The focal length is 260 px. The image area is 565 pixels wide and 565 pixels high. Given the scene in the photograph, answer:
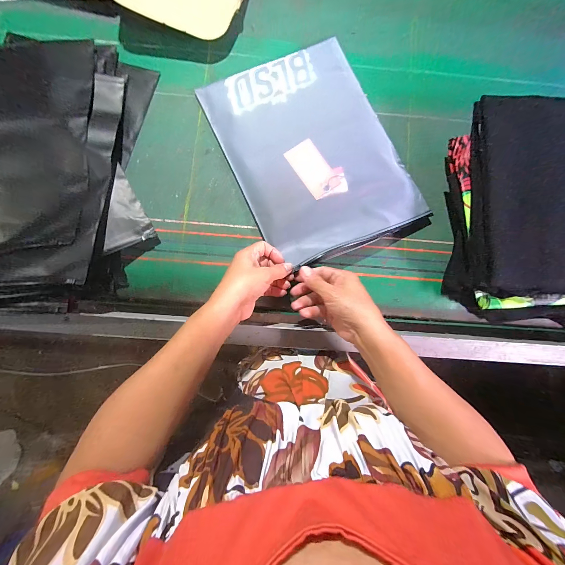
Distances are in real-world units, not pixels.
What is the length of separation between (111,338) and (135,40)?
0.50 metres

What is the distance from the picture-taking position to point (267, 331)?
0.40m

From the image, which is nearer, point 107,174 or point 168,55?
point 107,174

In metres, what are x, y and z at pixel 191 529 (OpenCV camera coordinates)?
(-0.069, 0.187, 0.193)

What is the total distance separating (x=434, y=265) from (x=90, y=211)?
514 millimetres

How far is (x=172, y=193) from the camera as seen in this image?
40.3 centimetres

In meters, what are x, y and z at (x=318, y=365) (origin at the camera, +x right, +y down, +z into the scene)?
(0.056, 0.127, 0.393)

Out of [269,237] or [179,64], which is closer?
[269,237]

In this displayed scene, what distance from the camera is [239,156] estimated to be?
40.4 cm

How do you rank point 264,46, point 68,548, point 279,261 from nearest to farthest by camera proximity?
point 68,548, point 279,261, point 264,46

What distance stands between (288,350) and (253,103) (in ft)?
1.34

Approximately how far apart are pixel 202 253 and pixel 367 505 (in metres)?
0.35

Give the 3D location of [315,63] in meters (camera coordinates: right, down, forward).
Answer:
(0.055, -0.362, 0.422)

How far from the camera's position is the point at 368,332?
29.5cm

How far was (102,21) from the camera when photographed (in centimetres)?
46.3

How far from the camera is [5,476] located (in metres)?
0.29

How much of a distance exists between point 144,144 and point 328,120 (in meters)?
0.30

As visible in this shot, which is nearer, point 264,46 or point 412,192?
point 412,192

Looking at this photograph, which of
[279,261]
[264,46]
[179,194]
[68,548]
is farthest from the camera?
[264,46]

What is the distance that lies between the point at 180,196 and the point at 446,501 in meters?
0.47

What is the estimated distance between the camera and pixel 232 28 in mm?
439

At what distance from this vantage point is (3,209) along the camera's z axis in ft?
1.21

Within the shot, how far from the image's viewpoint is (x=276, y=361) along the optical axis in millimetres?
403
